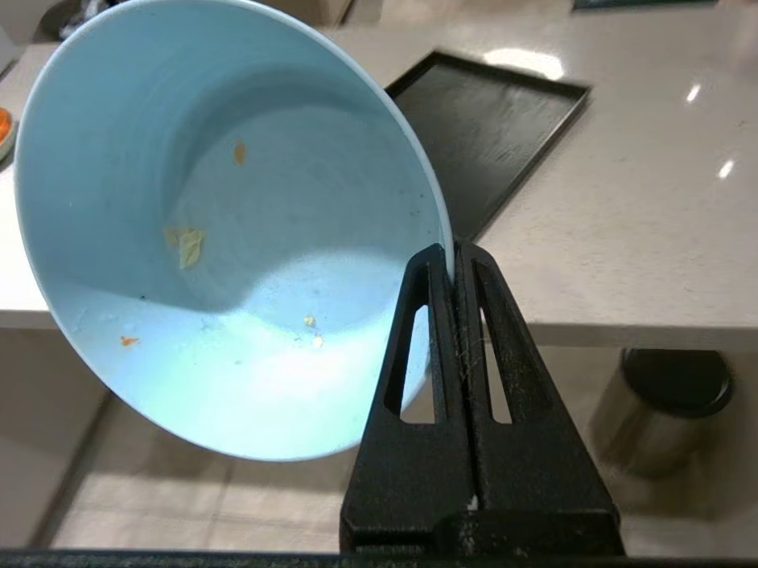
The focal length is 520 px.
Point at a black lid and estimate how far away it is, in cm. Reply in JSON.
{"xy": [680, 380], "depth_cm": 98.2}
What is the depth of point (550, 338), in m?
0.471
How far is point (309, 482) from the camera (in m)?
1.241
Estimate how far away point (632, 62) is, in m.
0.710
